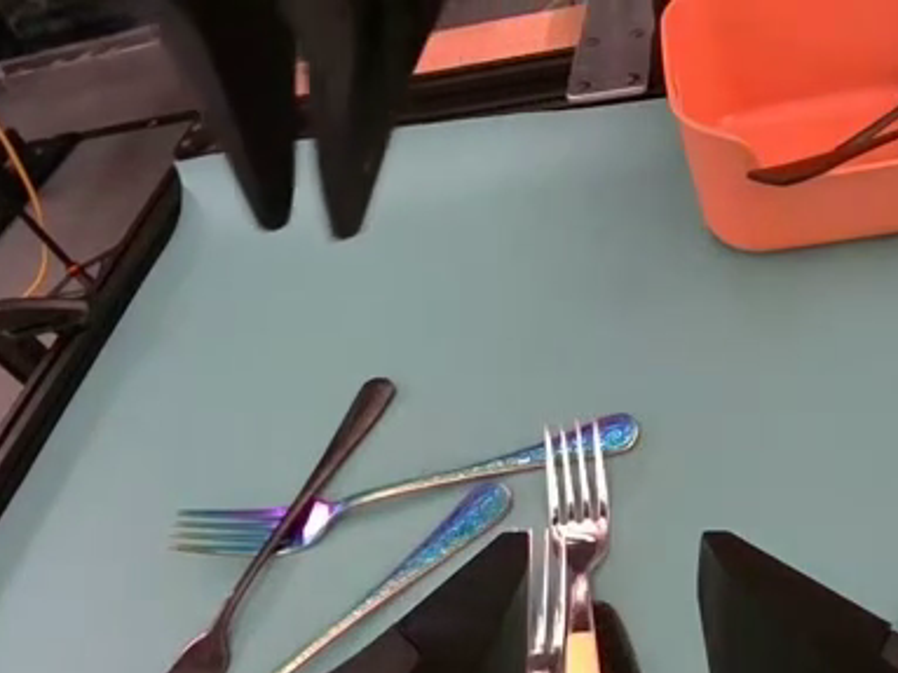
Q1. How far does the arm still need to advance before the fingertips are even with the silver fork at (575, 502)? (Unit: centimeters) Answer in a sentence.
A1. Looking down the gripper's axis, the fingertips are behind the silver fork at (575, 502) by 18.7 cm.

